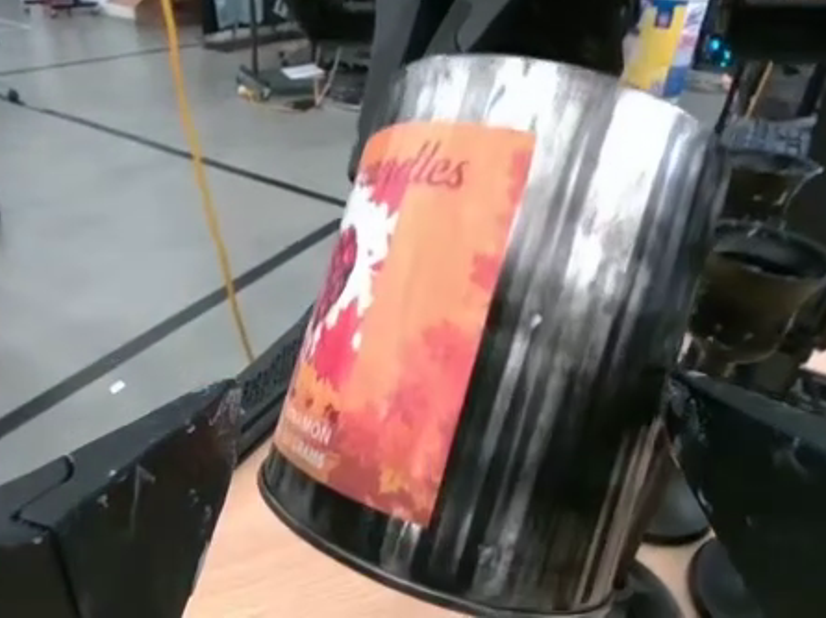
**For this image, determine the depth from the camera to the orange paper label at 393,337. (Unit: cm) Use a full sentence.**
The camera sees the orange paper label at 393,337 at a depth of 9.6 centimetres.

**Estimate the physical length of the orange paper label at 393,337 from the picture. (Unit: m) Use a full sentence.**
Measured end to end, the orange paper label at 393,337 is approximately 0.063 metres.

